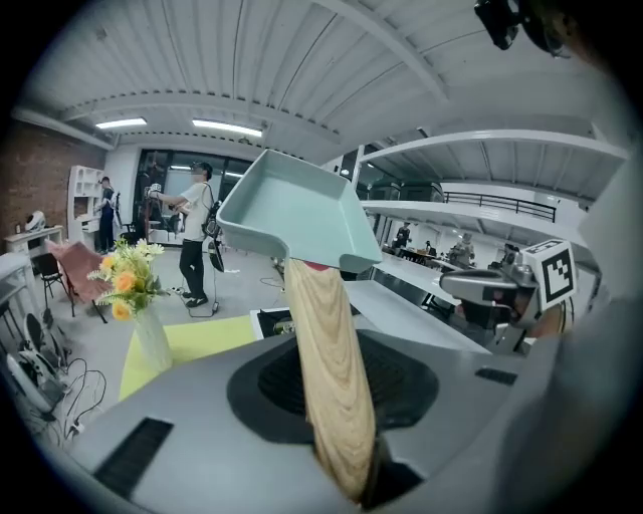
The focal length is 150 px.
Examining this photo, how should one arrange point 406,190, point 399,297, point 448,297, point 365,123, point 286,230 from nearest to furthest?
point 286,230, point 448,297, point 406,190, point 399,297, point 365,123

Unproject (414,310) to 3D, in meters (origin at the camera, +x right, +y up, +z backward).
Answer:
(0.804, -0.487, -1.184)

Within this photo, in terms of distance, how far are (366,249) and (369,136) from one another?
2937mm

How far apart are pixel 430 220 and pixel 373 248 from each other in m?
1.298

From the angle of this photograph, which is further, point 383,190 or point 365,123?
point 365,123

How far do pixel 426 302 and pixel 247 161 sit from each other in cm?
524.4

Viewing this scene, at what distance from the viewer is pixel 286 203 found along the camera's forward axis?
7.99 inches

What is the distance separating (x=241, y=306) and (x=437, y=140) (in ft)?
7.999

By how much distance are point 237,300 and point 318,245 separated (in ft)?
6.885

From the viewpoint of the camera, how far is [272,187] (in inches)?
8.26

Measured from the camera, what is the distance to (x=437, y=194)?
837 millimetres

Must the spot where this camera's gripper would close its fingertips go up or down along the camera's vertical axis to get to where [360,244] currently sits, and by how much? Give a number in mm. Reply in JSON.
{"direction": "up", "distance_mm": 67}

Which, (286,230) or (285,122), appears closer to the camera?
(286,230)

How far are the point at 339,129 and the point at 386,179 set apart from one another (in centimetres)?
188.5

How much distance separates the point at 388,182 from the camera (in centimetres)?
112.1

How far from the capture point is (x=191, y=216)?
1332 mm

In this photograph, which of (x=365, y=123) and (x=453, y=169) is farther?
(x=365, y=123)

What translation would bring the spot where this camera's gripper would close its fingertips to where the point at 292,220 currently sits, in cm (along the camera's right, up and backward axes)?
(-4.7, 9.9, -7.7)

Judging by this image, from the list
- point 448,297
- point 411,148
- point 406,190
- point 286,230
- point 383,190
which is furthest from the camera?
point 383,190

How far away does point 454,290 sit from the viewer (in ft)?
0.561

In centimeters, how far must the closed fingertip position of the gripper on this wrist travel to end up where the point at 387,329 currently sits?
101.4

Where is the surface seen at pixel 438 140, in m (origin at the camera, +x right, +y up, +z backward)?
(0.677, 0.685, -0.633)

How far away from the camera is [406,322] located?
1007 millimetres

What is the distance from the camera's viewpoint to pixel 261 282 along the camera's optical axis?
2.473 meters

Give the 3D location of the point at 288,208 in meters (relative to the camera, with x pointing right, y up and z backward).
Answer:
(-0.047, 0.065, -0.199)

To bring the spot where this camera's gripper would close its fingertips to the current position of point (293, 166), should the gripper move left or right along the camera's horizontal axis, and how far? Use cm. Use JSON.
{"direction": "left", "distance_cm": 5.6}

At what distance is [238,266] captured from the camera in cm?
285.1
